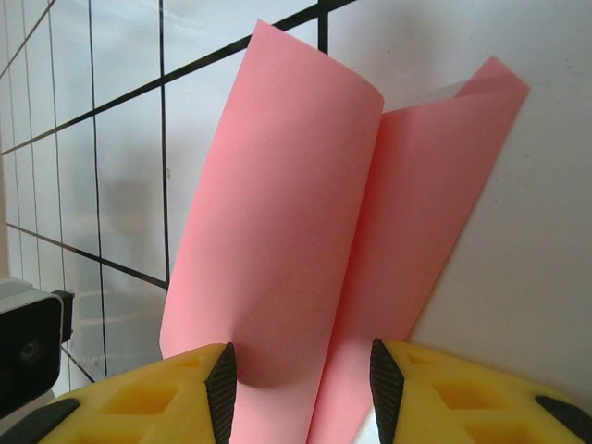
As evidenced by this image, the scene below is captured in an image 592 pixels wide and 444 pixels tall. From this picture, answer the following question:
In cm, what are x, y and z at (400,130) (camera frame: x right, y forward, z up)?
(2.6, 8.9, 2.3)

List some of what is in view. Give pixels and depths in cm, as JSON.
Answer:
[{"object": "curled paper", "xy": [305, 213], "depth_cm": 9.8}]

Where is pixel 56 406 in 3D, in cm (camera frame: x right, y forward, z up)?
(-4.2, 6.3, -3.2)

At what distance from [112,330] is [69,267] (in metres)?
0.10

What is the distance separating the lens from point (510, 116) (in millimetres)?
73

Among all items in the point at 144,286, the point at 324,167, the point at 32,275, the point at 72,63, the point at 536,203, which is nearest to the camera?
the point at 536,203

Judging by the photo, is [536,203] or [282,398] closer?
[536,203]

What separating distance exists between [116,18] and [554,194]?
23.4 cm

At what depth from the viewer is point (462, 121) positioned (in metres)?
0.08

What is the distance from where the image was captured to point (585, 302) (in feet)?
0.22

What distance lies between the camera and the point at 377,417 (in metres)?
0.09

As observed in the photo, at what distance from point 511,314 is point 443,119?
0.04m

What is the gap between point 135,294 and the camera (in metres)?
0.21

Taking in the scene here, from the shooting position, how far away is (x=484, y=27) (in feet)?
0.25

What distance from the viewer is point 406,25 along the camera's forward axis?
87mm

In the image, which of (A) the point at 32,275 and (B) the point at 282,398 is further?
(A) the point at 32,275

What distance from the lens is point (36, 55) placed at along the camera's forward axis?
1.127 feet

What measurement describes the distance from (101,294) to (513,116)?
0.873 ft
